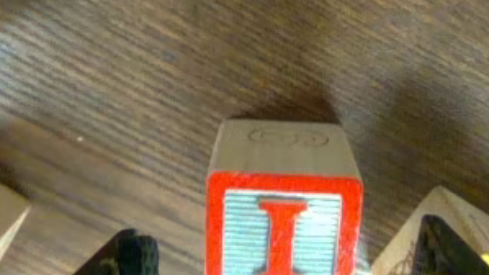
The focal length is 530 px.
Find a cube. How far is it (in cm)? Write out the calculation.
Pixel: (285, 185)
Endpoints: (209, 211), (361, 218)
Apparent span = √((361 − 209)² + (218 − 211)²) = 152 px
Actual span ≈ 2.9 cm
Depth = focal length × actual span ÷ apparent span = 530 × 2.9 ÷ 152 = 10.1 cm
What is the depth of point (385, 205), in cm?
13.4
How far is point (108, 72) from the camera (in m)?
0.128
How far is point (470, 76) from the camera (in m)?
0.126
